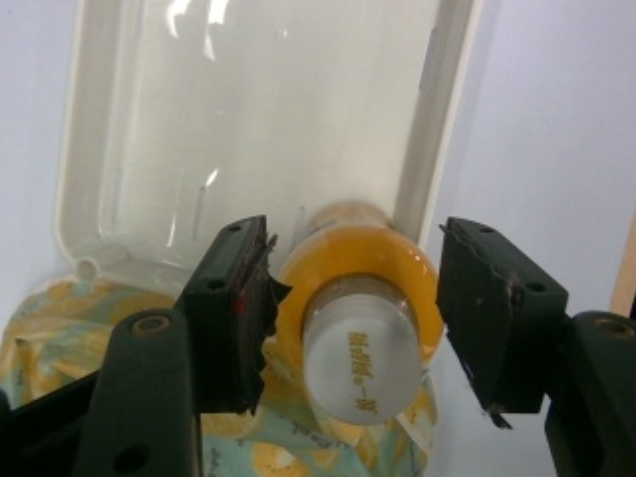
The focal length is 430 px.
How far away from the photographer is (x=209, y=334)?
0.256 feet

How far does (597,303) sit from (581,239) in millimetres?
41

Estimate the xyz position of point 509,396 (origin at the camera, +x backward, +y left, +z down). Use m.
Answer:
(-0.080, -0.036, 0.029)

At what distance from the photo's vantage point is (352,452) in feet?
0.637

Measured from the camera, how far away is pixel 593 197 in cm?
25.4

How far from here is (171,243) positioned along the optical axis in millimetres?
273

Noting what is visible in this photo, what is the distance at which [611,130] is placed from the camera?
0.812 feet

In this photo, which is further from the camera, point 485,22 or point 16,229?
point 16,229

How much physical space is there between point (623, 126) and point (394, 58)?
13.7 centimetres

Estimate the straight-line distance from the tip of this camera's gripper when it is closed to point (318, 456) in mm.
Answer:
125

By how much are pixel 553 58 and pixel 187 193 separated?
8.98 inches

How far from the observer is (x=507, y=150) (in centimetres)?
25.3

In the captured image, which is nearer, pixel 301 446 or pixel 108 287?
pixel 301 446

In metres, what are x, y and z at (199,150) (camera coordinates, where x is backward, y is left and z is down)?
(-0.263, 0.072, -0.054)

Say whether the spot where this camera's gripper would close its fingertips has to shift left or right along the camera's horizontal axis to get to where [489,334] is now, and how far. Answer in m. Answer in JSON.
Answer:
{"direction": "right", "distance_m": 0.024}

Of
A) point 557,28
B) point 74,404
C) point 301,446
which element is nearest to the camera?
point 74,404

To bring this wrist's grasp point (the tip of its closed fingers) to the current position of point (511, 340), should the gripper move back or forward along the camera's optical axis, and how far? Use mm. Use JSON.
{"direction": "back", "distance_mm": 37}

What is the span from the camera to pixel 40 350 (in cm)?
17.5

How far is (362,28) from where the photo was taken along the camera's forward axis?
0.248 meters

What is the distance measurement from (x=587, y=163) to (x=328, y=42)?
166mm

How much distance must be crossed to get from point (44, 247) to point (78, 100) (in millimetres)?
109

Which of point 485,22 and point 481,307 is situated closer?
point 481,307

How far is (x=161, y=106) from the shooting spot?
26.1 cm

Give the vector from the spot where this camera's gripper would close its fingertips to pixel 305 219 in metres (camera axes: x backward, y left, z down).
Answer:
(-0.151, 0.017, -0.019)

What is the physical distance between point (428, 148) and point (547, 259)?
10.0cm

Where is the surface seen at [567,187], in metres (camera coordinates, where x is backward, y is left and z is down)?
(-0.254, -0.147, -0.030)

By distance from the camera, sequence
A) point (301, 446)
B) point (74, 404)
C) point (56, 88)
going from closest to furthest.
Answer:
point (74, 404) → point (301, 446) → point (56, 88)
